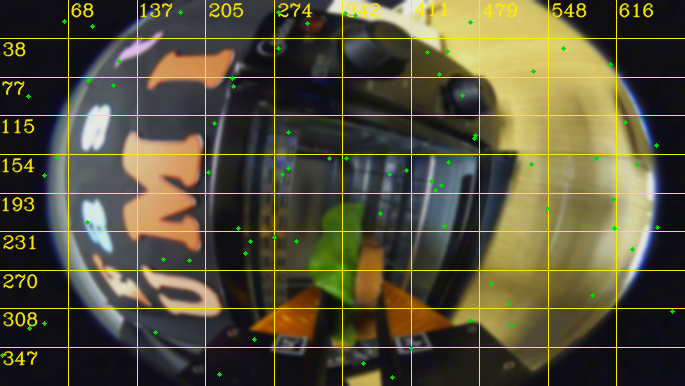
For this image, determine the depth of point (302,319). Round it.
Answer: 9 cm
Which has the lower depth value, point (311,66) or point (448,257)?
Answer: point (311,66)
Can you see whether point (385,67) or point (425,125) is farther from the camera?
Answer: point (425,125)
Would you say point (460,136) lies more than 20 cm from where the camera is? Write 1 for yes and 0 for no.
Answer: 0
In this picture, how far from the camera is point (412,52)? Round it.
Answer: 6 cm
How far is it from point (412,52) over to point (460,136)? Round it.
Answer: 7 cm
